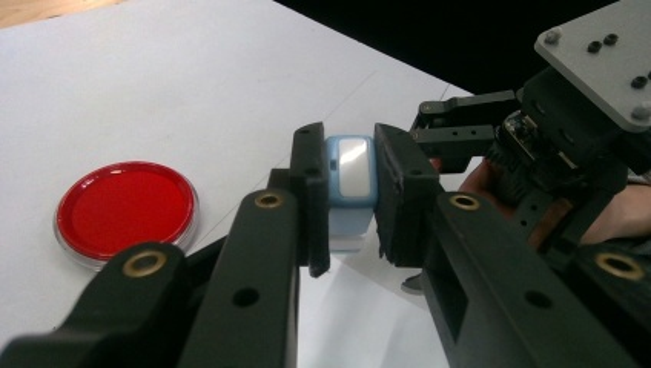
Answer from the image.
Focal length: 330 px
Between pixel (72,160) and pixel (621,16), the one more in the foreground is pixel (621,16).
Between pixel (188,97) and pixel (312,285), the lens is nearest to pixel (312,285).
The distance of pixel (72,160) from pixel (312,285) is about 18.9 centimetres.
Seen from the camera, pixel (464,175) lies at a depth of 33.4 centimetres.
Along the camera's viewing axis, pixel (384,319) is 21.2 centimetres out.
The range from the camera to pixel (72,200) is 19.8 centimetres.
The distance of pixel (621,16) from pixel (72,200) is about 29.0 centimetres.
